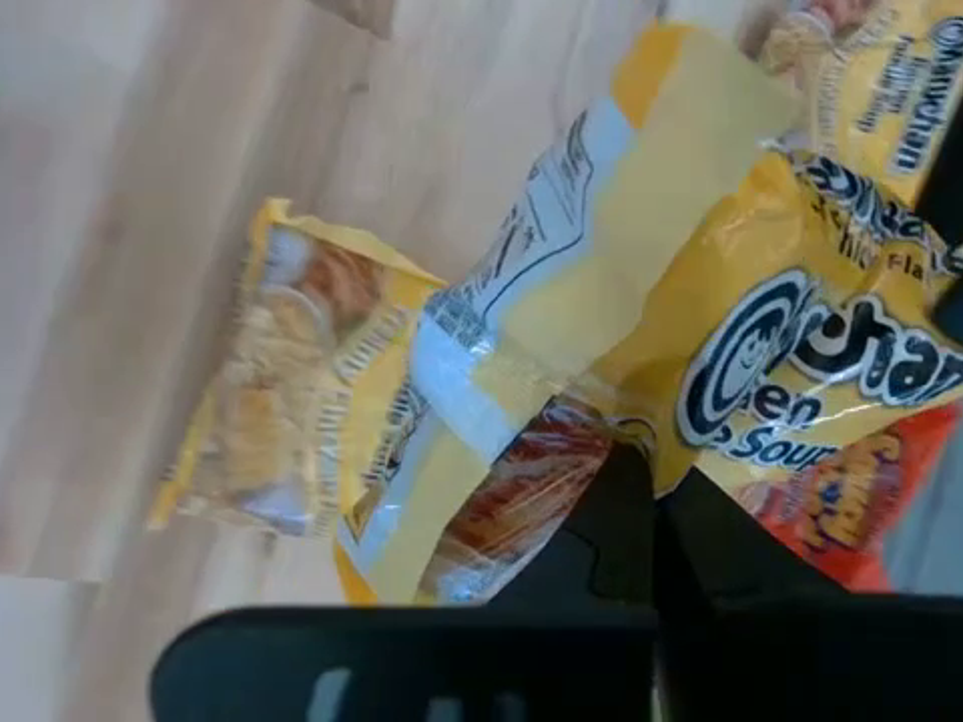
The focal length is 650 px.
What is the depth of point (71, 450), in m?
0.257
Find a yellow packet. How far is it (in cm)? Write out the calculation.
Pixel: (301, 418)
Edges: (261, 523), (362, 232)
Apparent size = sqrt((362 - 261)^2 + (523 - 232)^2) = 308 px
True size: about 12.8 cm
Depth = focal length * true size / apparent size = 650 * 12.8 / 308 = 27.0 cm
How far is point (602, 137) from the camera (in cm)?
8.9
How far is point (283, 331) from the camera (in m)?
0.253
